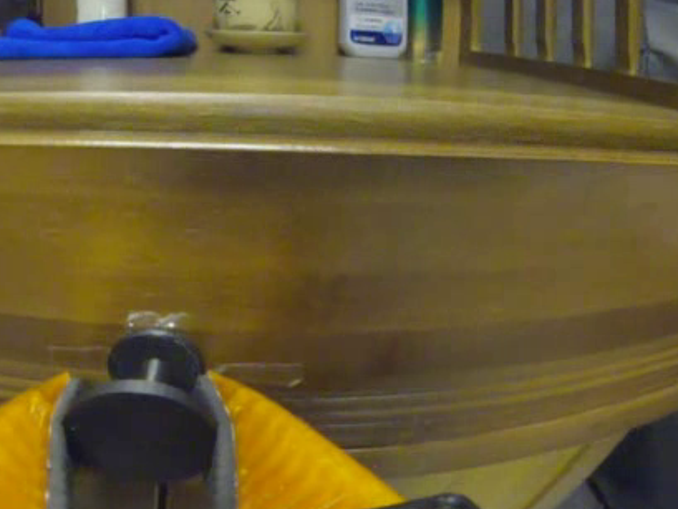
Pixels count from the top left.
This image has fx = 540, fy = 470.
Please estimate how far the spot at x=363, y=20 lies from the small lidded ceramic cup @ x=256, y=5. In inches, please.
~4.4 in.
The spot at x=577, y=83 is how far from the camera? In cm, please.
~33.4 cm.
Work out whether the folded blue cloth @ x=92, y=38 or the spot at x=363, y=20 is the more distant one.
The spot at x=363, y=20.
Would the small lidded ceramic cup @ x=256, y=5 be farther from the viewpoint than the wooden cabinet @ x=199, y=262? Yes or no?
Yes.
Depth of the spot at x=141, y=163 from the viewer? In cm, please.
~13.6 cm.
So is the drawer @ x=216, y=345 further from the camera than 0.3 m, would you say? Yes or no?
No.
